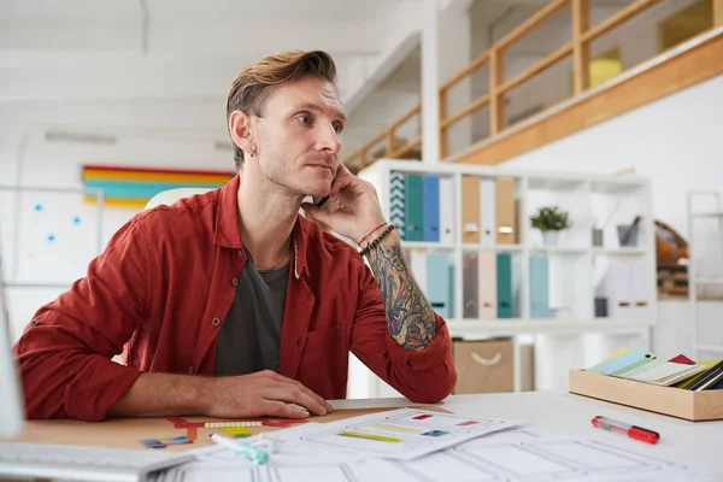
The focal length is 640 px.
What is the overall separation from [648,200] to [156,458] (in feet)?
10.9

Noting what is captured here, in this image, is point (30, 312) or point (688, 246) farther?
point (30, 312)

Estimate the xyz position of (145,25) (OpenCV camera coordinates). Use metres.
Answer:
(-2.36, -2.35, 7.00)

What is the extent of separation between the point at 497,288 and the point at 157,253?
2211 mm

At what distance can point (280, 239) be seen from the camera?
1.49m

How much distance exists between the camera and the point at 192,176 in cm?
962

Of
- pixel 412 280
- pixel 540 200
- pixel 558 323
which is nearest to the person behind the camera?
pixel 412 280

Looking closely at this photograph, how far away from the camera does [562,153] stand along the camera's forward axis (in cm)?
504

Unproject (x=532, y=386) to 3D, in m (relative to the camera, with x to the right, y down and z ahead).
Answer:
(0.90, 0.76, 3.38)

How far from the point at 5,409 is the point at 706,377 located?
106 centimetres

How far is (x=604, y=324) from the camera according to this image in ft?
10.9

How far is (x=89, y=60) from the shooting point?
23.5 ft

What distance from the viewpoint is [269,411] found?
1.01 metres

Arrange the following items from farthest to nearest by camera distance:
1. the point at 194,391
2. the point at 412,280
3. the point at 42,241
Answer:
the point at 42,241 > the point at 412,280 > the point at 194,391

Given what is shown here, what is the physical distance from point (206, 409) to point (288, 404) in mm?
130

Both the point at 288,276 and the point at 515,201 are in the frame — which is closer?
the point at 288,276

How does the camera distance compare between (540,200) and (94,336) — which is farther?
(540,200)

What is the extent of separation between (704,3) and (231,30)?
489 cm

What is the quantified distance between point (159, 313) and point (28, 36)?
6.88 m

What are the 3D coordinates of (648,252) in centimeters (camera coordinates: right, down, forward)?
(157, 6, 349)

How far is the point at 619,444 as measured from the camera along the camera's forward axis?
0.88 metres

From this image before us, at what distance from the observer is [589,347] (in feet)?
11.6

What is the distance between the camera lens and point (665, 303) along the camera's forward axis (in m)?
3.52
